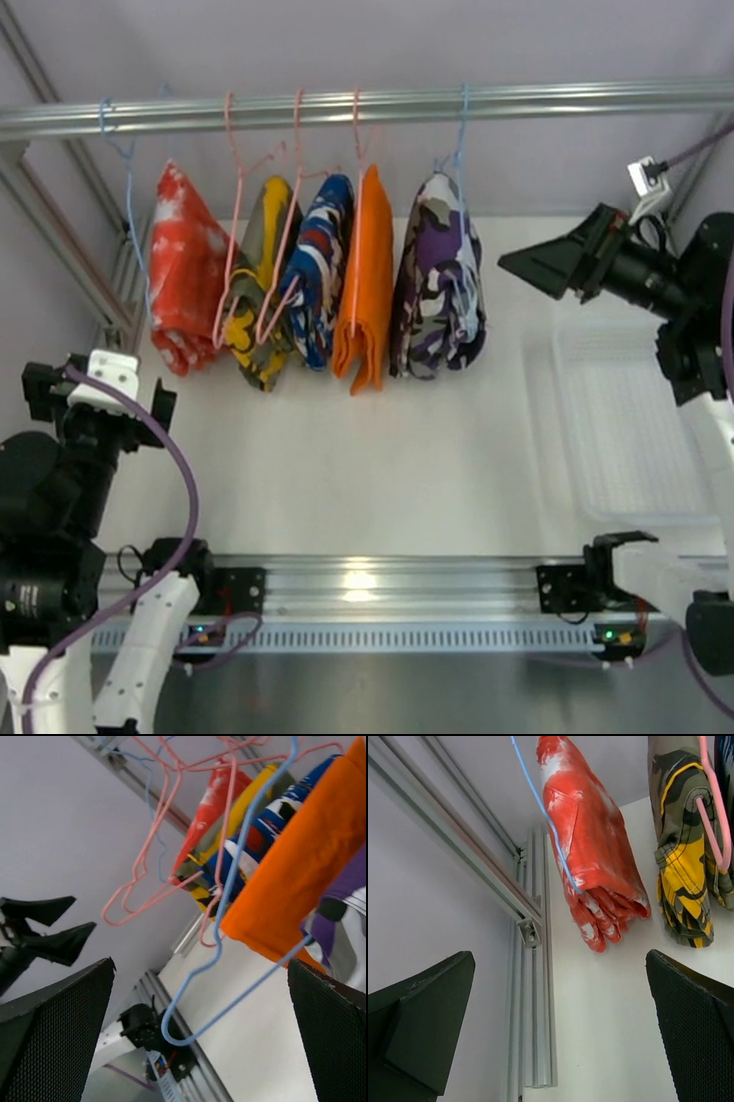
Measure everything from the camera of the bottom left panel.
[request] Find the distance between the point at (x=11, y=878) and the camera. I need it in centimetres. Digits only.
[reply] 76.6
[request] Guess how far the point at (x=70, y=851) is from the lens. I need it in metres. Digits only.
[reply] 0.791
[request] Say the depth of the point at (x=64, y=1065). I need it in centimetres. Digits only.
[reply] 9.8
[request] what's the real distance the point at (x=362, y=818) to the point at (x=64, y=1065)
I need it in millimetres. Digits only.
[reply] 391
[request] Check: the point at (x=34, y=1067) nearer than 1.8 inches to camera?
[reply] No
